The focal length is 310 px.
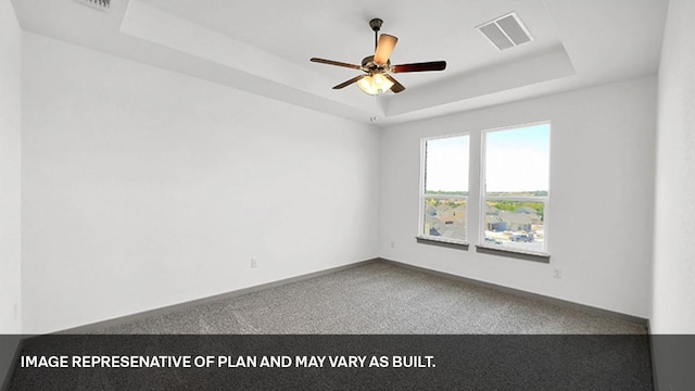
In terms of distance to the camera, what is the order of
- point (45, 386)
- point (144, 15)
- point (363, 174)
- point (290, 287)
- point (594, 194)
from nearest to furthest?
point (45, 386) < point (144, 15) < point (594, 194) < point (290, 287) < point (363, 174)

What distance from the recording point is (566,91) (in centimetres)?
359

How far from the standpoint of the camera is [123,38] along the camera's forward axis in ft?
8.54

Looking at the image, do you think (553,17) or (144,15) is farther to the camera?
(144,15)

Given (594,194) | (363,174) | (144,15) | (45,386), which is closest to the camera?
(45,386)

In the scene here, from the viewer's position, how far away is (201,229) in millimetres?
3520

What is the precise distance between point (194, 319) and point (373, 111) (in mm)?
3512

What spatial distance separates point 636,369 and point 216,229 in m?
4.01

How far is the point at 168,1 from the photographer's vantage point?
2.55 m

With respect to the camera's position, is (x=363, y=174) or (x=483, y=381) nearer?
(x=483, y=381)

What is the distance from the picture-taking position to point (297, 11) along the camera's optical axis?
262cm

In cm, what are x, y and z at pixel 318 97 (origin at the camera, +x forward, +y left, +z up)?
(396, 37, 125)

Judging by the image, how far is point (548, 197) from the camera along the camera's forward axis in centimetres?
374

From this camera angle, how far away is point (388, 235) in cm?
558

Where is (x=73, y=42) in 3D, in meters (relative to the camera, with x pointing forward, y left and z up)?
(2.67, 2.35, 1.31)

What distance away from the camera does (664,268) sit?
1960mm

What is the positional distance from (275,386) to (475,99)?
373cm

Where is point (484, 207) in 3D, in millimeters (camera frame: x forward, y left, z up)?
(4375, -1929, -175)

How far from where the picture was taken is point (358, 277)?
184 inches

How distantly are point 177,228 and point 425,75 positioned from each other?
3.41m

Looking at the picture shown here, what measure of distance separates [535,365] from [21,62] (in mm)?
4631

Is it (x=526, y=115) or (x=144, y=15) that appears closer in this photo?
(x=144, y=15)

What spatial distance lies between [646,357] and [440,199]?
2.89 m
